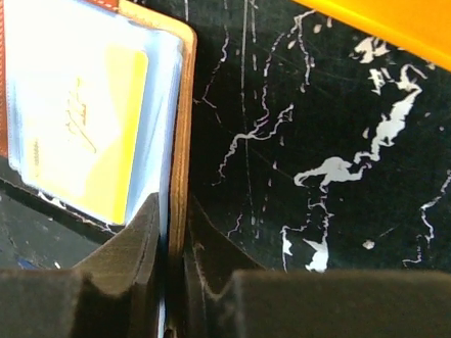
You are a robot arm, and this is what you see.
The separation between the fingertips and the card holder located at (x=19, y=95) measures 8.9 cm.
